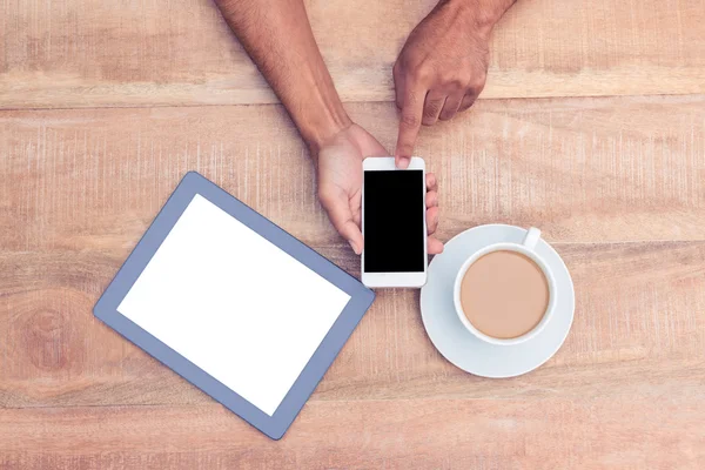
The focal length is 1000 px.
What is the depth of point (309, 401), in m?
1.077
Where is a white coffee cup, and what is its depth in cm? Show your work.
Pixel: (526, 253)
Edge pixels: (484, 341), (536, 228)
Apparent size = sqrt((536 - 484)^2 + (341 - 228)^2) = 124 px
Real size ≈ 12.7 cm
Distance from the camera = focal length * real size / apparent size = 1000 * 12.7 / 124 = 102.4 cm
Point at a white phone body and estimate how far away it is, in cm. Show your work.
Pixel: (422, 209)
Edge pixels: (393, 156), (396, 287)
Apparent size = sqrt((396 - 393)^2 + (287 - 156)^2) = 131 px
Real size ≈ 13.5 cm
Distance from the camera = focal length * real size / apparent size = 1000 * 13.5 / 131 = 103.1 cm
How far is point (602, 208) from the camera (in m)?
1.095
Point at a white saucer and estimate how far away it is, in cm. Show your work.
Pixel: (464, 338)
Edge pixels: (430, 263), (552, 355)
Apparent size = sqrt((552 - 430)^2 + (355 - 263)^2) = 153 px
Real size ≈ 16.3 cm
Distance from the camera = focal length * real size / apparent size = 1000 * 16.3 / 153 = 106.5 cm
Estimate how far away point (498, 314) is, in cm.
103.2
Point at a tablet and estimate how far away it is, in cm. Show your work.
Pixel: (233, 303)
Edge pixels: (141, 240), (327, 369)
Apparent size = sqrt((327 - 141)^2 + (369 - 240)^2) = 226 px
Real size ≈ 24.5 cm
Distance from the camera = focal length * real size / apparent size = 1000 * 24.5 / 226 = 108.4 cm
